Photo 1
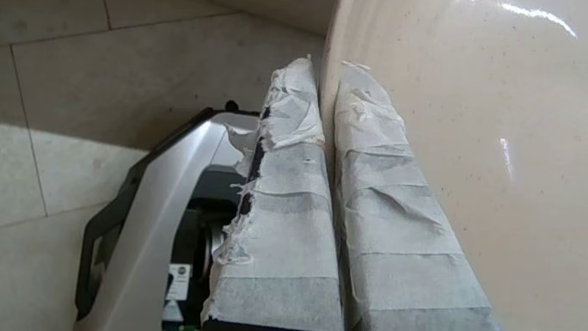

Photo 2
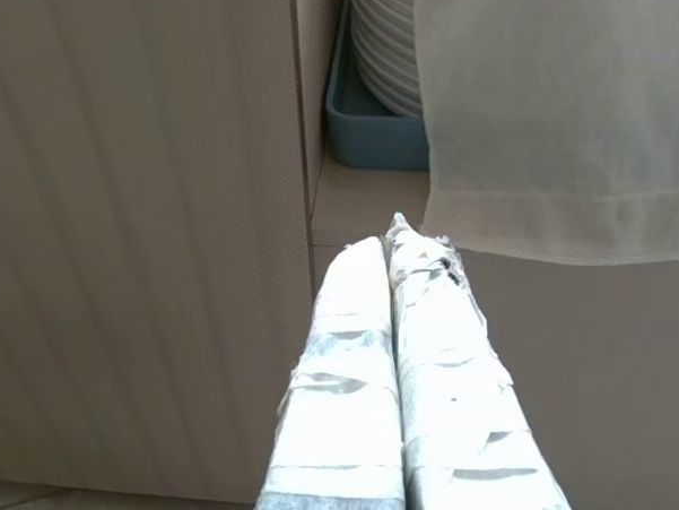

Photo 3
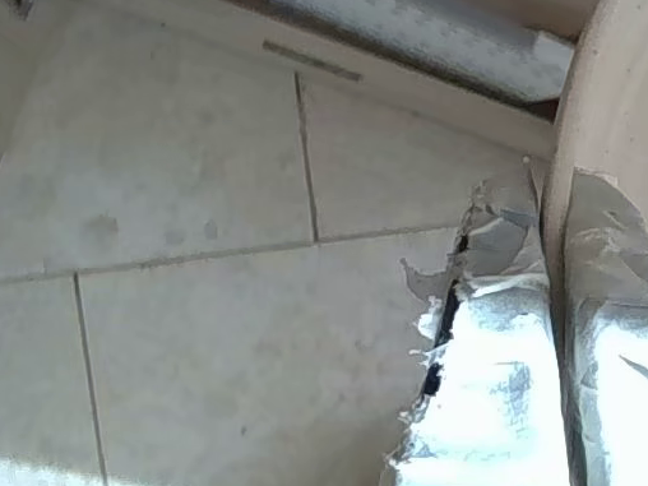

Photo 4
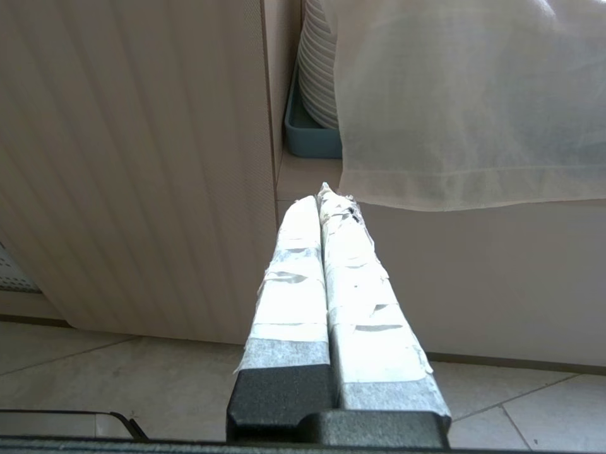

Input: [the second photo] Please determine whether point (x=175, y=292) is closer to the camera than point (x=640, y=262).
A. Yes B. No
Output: B. No
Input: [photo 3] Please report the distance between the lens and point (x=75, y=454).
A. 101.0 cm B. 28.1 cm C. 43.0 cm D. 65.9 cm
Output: D. 65.9 cm
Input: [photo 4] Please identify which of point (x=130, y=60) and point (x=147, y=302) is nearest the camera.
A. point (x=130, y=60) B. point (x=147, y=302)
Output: A. point (x=130, y=60)
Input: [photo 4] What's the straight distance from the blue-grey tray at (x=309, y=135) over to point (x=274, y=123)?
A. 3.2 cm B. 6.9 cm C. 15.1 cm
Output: B. 6.9 cm
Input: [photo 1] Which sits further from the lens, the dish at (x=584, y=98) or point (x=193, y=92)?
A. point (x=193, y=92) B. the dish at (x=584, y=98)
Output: A. point (x=193, y=92)
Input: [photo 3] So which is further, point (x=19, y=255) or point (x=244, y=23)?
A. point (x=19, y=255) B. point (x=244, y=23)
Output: A. point (x=19, y=255)
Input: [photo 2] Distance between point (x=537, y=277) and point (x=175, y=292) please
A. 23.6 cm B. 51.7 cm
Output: A. 23.6 cm
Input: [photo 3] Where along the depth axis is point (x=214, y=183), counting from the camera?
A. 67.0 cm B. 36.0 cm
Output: A. 67.0 cm
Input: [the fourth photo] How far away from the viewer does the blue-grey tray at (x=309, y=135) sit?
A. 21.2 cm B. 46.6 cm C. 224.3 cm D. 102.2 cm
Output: B. 46.6 cm
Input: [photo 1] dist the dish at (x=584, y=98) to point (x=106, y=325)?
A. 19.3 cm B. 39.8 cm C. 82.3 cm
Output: C. 82.3 cm
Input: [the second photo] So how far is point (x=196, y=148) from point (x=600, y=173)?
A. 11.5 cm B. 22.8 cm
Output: B. 22.8 cm
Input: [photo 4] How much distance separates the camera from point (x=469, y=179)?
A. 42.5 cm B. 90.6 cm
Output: A. 42.5 cm
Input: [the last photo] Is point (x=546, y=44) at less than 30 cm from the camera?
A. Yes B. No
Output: B. No
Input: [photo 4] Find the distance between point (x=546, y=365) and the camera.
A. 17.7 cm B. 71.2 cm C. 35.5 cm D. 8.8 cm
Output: B. 71.2 cm
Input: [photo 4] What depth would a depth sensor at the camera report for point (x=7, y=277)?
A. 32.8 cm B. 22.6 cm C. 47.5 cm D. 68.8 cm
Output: D. 68.8 cm
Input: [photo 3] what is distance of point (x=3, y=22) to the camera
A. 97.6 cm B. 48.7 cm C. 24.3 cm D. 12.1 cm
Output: B. 48.7 cm
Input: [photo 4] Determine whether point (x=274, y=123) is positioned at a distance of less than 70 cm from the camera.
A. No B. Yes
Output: B. Yes
